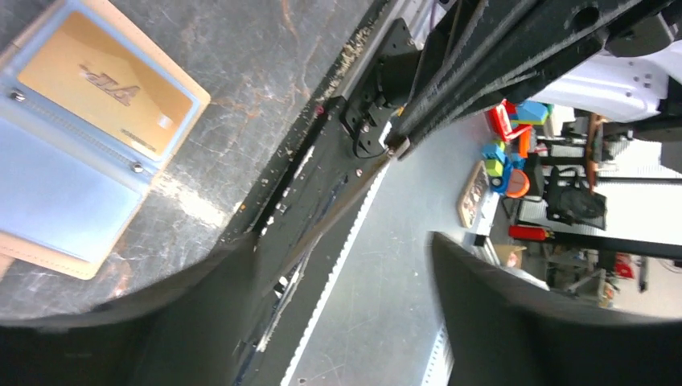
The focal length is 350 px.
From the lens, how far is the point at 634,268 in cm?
384.0

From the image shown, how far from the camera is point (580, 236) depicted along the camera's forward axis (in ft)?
12.208

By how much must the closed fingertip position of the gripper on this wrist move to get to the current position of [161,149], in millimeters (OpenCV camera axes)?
(-132, -51, 102)

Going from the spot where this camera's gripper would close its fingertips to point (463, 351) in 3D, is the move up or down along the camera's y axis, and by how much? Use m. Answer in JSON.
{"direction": "down", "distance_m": 0.028}

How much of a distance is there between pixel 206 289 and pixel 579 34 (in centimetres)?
15.2

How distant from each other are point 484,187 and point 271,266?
58.9 centimetres

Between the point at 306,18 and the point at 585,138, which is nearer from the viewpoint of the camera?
the point at 306,18

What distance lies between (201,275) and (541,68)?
0.557 feet

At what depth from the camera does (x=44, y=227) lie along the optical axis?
202mm

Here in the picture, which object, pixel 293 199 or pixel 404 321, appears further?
pixel 404 321

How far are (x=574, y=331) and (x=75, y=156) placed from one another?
10.26 inches

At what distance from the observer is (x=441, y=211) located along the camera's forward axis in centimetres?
63.4

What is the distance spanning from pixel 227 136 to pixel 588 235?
4.337 metres

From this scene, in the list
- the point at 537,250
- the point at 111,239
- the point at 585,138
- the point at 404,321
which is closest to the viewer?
the point at 111,239

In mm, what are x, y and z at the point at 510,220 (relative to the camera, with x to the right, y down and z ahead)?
(1830, 292, 3888)

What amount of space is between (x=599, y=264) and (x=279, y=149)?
15.975 ft

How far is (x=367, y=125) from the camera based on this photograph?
0.436 m

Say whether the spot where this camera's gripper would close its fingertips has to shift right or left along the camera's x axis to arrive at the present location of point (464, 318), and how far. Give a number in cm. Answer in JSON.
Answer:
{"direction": "right", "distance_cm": 3.6}

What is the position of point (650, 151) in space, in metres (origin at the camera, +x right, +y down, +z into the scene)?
(3.071, -0.437, 3.491)

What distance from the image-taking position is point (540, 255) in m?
4.152

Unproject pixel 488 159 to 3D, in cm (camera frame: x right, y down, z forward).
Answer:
(32.2, -8.0, 78.9)

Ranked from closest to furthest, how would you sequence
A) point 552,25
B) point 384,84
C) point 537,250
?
point 552,25 < point 384,84 < point 537,250

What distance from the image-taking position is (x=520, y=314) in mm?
69

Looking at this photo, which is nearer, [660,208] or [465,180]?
[465,180]

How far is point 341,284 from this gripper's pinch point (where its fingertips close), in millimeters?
291

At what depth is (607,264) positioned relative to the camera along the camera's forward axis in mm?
3999

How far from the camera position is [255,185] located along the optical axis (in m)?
0.325
